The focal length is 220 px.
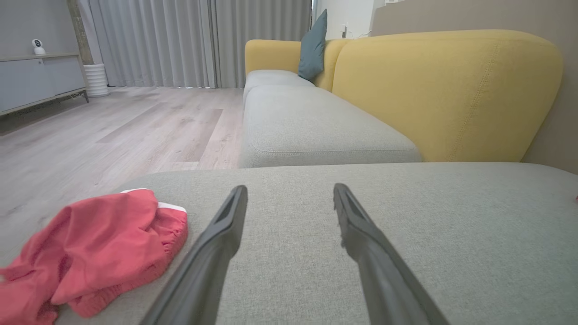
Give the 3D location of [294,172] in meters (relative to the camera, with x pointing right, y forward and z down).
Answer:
(0.009, 0.429, 0.000)

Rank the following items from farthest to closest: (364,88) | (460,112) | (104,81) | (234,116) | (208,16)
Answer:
(208,16) → (104,81) → (234,116) → (364,88) → (460,112)

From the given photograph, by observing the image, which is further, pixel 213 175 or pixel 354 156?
pixel 354 156

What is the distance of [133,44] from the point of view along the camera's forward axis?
304.3 cm

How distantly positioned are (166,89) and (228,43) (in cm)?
114.0

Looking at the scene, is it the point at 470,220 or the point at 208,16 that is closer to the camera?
the point at 470,220

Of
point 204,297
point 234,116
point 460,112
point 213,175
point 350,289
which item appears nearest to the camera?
point 204,297

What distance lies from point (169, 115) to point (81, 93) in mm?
1157

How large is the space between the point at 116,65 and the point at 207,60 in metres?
1.33

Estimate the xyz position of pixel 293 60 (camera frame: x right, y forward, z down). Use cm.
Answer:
(5.0, 250.6, -127.9)

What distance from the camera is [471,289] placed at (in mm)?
215

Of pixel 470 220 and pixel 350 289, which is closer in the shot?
pixel 350 289

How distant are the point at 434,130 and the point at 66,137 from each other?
7.090 feet

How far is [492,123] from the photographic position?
23.41 inches

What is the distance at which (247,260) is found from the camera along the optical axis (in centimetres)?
23.9

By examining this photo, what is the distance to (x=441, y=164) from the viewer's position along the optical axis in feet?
1.61

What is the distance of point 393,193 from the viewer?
1.168ft

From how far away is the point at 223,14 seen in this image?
306.8 centimetres

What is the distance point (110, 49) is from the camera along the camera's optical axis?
3.02 meters

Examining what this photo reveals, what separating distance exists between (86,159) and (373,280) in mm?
1650

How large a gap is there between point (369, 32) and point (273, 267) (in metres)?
1.96

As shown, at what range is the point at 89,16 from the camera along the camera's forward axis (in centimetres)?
271.6

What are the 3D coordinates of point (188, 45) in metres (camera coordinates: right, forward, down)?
(-1.473, 3.150, -1.852)
